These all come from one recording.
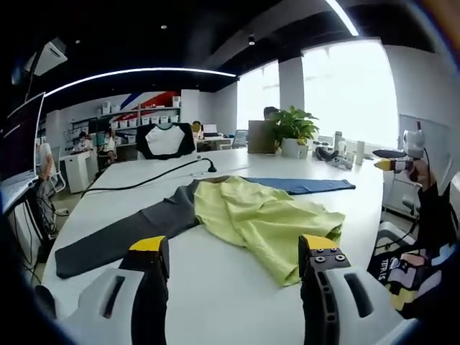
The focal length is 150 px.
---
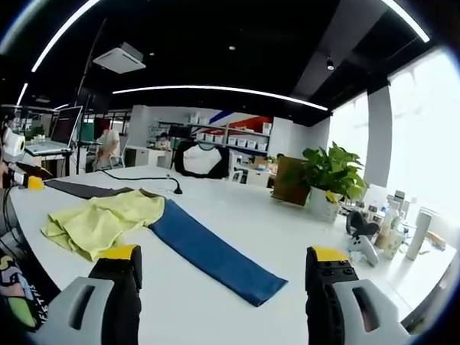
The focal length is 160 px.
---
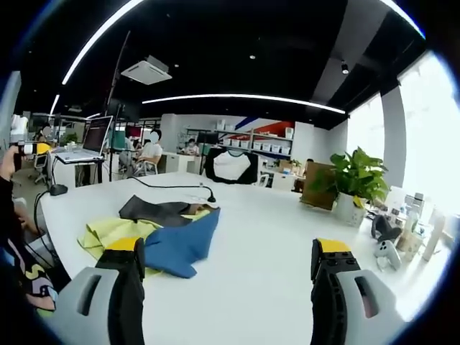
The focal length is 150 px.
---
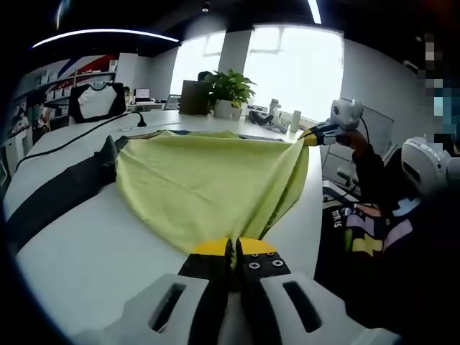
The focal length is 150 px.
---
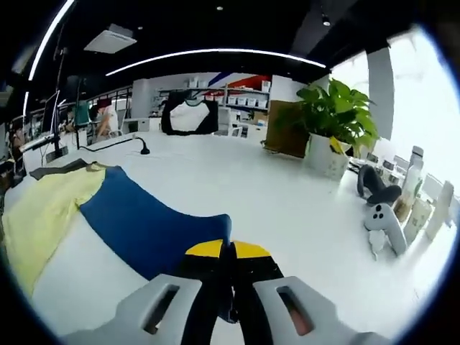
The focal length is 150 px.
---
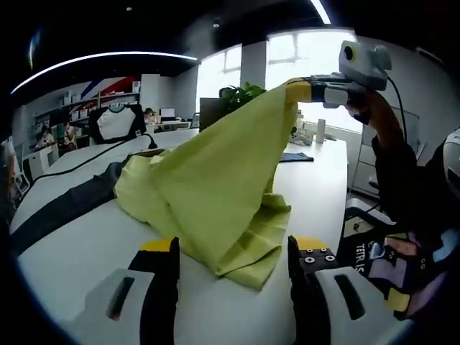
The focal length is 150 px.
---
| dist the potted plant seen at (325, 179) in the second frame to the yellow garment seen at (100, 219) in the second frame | 79 centimeters. |
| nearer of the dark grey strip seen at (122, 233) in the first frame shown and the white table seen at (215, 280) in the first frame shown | The white table. |
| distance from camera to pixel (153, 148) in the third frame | 249 centimeters. |
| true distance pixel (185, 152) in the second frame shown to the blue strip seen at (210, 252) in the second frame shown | 114 centimeters. |
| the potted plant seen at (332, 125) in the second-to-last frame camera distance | 39 centimeters. |
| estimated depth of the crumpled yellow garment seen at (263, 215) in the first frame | 27 centimeters. |
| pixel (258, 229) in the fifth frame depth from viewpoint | 21 centimeters. |
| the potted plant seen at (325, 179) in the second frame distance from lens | 61 centimeters. |
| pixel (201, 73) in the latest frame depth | 364 centimeters. |
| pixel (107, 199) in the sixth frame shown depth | 17 centimeters. |
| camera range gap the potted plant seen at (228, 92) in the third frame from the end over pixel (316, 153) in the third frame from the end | 36 centimeters. |
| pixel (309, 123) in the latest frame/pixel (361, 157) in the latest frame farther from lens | Pixel (309, 123) in the latest frame. |
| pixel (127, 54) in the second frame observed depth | 190 centimeters. |
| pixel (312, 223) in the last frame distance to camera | 16 centimeters. |
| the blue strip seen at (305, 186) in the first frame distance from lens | 45 centimeters. |
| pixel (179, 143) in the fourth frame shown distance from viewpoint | 27 centimeters. |
